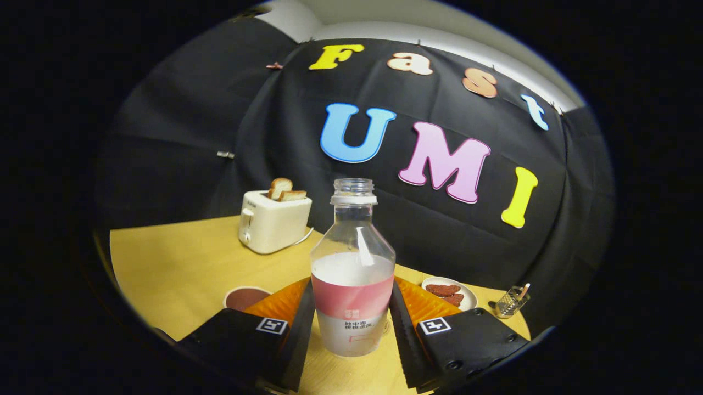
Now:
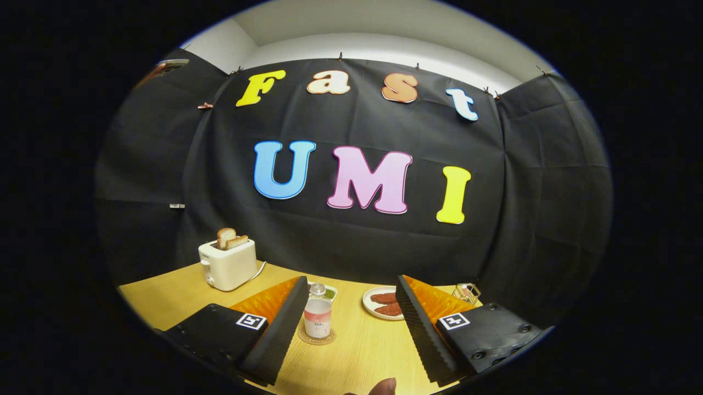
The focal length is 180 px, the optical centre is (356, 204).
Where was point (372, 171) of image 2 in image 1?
[451, 153]
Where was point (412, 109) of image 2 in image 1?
[492, 105]
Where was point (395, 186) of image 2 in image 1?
[470, 174]
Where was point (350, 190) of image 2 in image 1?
[425, 167]
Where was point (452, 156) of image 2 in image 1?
[524, 158]
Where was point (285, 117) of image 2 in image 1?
[364, 85]
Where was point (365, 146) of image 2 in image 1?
[446, 127]
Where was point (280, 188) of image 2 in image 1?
[349, 151]
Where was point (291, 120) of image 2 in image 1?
[370, 88]
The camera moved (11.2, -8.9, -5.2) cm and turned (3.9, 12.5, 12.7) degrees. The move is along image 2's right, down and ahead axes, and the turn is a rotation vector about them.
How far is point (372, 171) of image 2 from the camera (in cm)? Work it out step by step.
In image 1: (451, 153)
Lens distortion: too large to triangulate
Estimated depth ≈ 76.0 cm
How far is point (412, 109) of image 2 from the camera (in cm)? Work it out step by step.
In image 1: (492, 105)
Lens distortion: too large to triangulate
Estimated depth ≈ 74.7 cm
